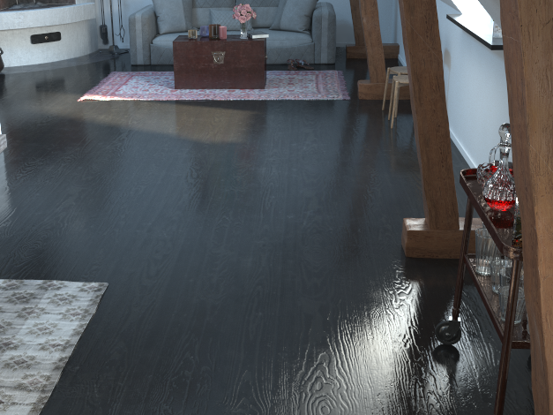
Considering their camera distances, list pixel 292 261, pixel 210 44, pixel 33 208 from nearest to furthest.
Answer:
1. pixel 292 261
2. pixel 33 208
3. pixel 210 44

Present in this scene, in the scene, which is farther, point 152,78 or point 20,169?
point 152,78

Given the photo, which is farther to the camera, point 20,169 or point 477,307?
point 20,169

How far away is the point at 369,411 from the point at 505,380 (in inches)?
21.1

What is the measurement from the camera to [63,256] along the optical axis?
13.1 feet

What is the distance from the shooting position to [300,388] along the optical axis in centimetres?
292

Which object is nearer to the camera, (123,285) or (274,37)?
(123,285)

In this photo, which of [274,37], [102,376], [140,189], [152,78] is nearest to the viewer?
[102,376]

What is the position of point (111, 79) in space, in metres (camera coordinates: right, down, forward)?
(-1.79, -1.38, 8.35)

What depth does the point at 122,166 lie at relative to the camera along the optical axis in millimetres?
5440

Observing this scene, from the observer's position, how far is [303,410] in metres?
2.80

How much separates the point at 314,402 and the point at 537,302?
124cm

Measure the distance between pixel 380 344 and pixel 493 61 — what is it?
2.30m

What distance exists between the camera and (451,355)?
315 cm

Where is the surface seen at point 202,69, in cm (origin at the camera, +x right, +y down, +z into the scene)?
(-74, -139, 778)

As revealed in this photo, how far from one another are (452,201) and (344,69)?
16.8ft

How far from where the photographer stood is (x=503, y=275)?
268 centimetres

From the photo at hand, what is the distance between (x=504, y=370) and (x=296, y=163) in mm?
3190

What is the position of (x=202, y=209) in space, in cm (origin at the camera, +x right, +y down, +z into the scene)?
(-44, 1, 464)

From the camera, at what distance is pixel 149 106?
7167 mm

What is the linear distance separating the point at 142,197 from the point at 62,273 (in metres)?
1.12

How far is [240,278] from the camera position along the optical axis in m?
3.77

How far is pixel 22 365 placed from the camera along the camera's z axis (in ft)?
9.90
